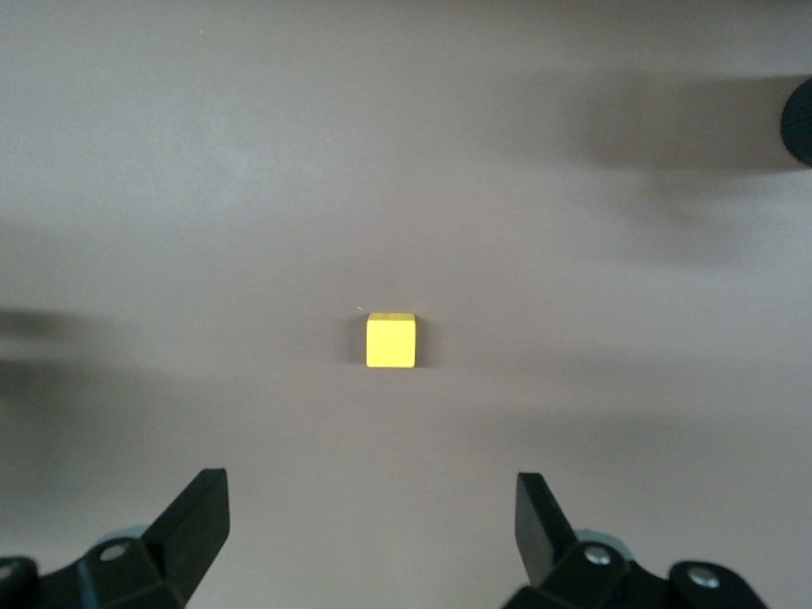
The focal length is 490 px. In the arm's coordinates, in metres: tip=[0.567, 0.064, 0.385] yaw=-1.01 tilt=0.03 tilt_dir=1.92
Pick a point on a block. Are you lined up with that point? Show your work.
Block: pixel (392, 340)
Spot straight below the gripper: (406, 328)
Offset right in the picture ~ -0.015 m
Offset up in the picture ~ -0.012 m
Picture right, in the arm's axes = (cos(yaw), sin(yaw)) = (cos(-1.01), sin(-1.01)) = (0.532, -0.847)
Picture up, in the arm's axes = (-sin(yaw), cos(yaw)) = (0.847, 0.532)
Move = offset right * picture right + offset up * picture up = -0.015 * (0.532, -0.847) + (-0.012) * (0.847, 0.532) = (-0.018, 0.006) m
Target = tip + move = (0.567, 0.064) + (-0.018, 0.006) = (0.549, 0.070) m
Length of the move = sqrt((-0.018)**2 + 0.006**2) = 0.019 m
Lined up (within 0.02 m)? 0.019 < 0.02, so yes
